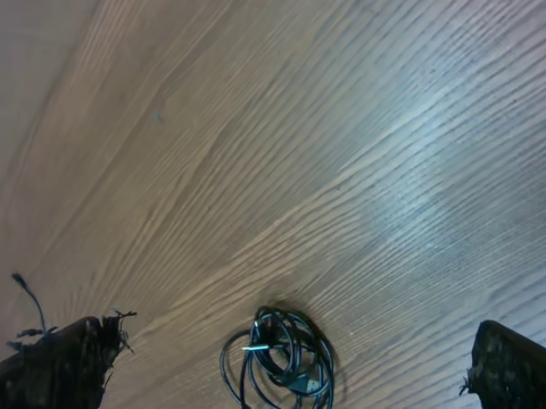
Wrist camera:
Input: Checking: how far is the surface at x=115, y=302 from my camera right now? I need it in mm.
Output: The surface at x=115, y=302 is at a depth of 575 millimetres.
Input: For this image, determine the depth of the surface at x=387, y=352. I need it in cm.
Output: In this image, the depth of the surface at x=387, y=352 is roughly 35.9 centimetres.
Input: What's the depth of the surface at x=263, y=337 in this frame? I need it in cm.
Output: The estimated depth of the surface at x=263, y=337 from the camera is 40.4 centimetres.
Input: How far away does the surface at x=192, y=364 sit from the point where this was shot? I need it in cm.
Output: From the viewpoint of this photo, the surface at x=192, y=364 is 50.7 centimetres away.
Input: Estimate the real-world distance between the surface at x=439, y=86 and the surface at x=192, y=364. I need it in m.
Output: The Euclidean distance from the surface at x=439, y=86 to the surface at x=192, y=364 measures 0.452 metres.
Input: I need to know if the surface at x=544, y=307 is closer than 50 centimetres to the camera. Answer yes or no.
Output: Yes
